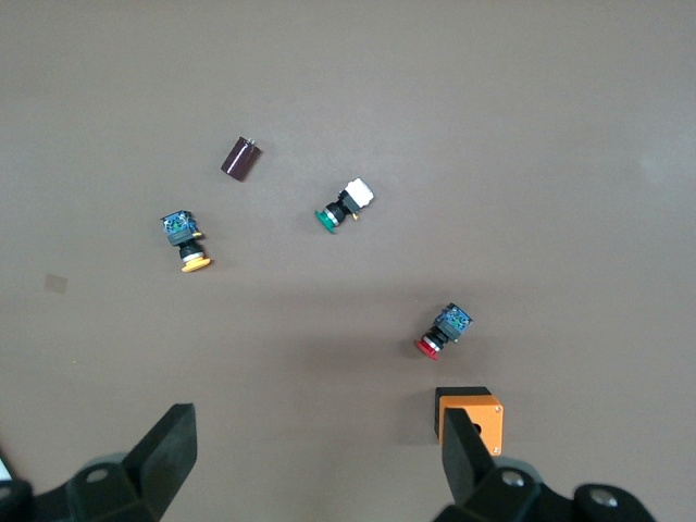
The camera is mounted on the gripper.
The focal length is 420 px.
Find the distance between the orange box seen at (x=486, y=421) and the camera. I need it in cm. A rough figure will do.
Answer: Maybe 55 cm.
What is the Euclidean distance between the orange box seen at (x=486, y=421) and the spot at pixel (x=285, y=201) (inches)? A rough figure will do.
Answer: My estimate is 16 in.
